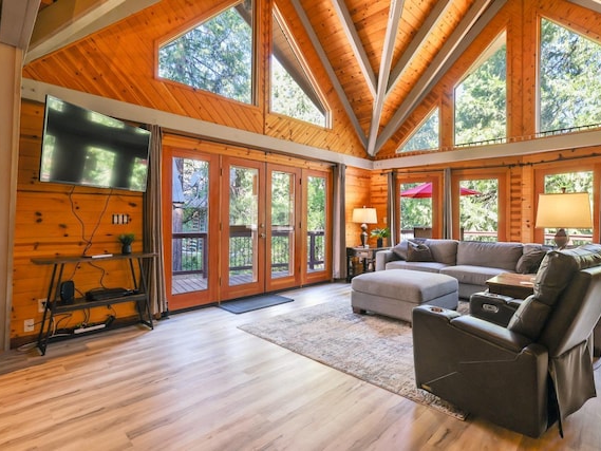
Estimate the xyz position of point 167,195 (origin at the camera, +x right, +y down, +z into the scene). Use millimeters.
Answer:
(-1662, -370, 4301)

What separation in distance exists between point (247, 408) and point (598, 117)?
6147 millimetres

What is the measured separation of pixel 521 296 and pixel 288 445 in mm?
2315

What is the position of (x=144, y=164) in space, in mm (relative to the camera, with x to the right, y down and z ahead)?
(-1742, -684, 3844)

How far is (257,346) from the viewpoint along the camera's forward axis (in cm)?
327

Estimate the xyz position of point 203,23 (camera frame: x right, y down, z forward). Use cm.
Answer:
(-130, -271, 460)

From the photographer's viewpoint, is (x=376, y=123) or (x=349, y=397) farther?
(x=376, y=123)

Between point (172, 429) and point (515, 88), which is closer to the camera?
point (172, 429)

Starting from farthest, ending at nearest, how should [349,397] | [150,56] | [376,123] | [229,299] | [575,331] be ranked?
1. [376,123]
2. [229,299]
3. [150,56]
4. [349,397]
5. [575,331]

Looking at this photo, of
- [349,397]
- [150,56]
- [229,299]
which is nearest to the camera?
[349,397]

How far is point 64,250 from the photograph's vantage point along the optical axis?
356 cm

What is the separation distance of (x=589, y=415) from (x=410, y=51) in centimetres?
542

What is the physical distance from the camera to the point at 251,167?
5208 mm

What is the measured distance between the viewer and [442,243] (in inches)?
223

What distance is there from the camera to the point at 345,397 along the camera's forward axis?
2.35 m

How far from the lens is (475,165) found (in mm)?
6040

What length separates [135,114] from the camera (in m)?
3.96

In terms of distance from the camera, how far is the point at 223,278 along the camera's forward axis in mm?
4915

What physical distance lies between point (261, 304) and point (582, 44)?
6259 millimetres

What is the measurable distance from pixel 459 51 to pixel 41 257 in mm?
7141

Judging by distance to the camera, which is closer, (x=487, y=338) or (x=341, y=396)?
(x=487, y=338)

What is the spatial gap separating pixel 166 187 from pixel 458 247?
450 centimetres

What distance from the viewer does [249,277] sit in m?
5.28
